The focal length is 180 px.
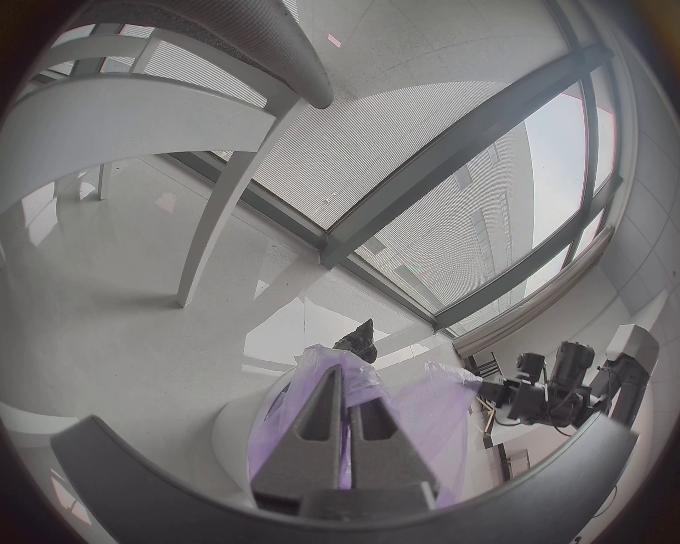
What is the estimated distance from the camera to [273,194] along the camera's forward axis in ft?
2.15

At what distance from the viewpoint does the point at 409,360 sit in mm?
897

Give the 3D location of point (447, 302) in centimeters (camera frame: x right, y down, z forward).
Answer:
(91.4, 25.8, 142.6)

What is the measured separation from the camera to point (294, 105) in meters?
0.12

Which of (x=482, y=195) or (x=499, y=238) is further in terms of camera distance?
(x=499, y=238)

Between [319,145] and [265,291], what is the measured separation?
0.52 metres

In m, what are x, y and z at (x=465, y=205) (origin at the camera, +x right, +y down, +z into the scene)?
(0.618, -0.334, 0.775)

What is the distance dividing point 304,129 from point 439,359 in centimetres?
174.0

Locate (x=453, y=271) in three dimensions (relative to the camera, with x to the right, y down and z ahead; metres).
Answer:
(0.767, -0.004, 1.138)

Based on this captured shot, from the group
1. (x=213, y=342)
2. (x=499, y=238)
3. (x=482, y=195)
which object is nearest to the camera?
(x=213, y=342)

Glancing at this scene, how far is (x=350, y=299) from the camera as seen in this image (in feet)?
2.54

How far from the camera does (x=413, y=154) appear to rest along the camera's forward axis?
23.44 inches

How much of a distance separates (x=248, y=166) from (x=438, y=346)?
5.831ft

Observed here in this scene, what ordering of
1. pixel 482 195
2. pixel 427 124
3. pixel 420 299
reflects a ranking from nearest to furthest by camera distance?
pixel 427 124 < pixel 482 195 < pixel 420 299

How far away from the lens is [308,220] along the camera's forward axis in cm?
75.3

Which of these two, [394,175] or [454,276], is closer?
[394,175]

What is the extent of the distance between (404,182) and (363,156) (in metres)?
0.18

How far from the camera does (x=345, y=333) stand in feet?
2.09

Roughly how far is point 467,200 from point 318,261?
778 mm

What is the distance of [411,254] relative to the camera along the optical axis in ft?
3.21

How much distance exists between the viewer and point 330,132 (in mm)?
528

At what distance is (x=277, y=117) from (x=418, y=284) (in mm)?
1226
